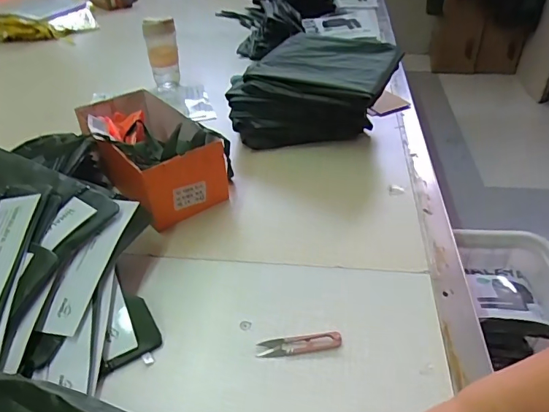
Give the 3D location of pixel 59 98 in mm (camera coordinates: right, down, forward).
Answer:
(-823, -412, 1708)

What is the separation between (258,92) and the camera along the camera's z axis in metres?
0.902

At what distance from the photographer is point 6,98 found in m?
1.701

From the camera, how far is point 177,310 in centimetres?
58.6

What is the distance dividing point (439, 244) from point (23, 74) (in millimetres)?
1596

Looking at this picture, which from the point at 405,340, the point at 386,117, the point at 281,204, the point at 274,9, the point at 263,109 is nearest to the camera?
the point at 405,340

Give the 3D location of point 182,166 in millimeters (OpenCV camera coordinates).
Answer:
(-143, -62, 690)

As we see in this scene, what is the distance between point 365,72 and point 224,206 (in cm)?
39.4

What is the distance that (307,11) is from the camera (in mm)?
1504

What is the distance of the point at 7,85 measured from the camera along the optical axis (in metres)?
1.665

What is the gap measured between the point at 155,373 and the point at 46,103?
1.535 meters

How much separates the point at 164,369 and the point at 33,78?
150.5 centimetres

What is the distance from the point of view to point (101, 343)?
1.762 feet

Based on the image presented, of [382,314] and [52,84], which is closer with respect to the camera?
[382,314]

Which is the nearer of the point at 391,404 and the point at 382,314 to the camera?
the point at 391,404

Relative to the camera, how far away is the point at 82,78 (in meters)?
1.639

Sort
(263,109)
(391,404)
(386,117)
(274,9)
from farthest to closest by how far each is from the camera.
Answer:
1. (274,9)
2. (386,117)
3. (263,109)
4. (391,404)

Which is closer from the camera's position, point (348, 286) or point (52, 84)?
point (348, 286)

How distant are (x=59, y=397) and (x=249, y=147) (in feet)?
2.021

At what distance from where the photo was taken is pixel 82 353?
0.519m

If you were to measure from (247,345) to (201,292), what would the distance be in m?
0.107

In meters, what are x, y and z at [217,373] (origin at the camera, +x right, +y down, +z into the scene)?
(-0.066, 0.197, 0.524)

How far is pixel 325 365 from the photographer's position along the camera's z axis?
20.70 inches
